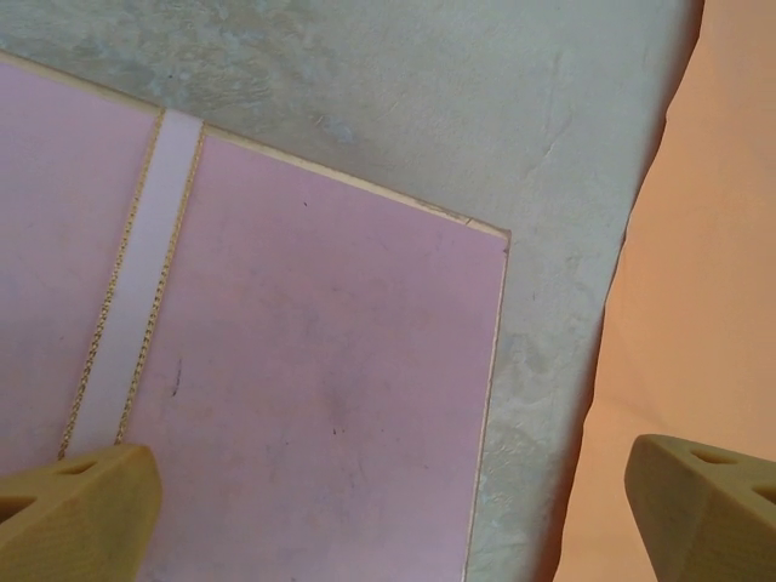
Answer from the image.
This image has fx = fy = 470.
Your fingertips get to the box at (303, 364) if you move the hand 2.1 cm left, 0.2 cm up and 3.0 cm forward.
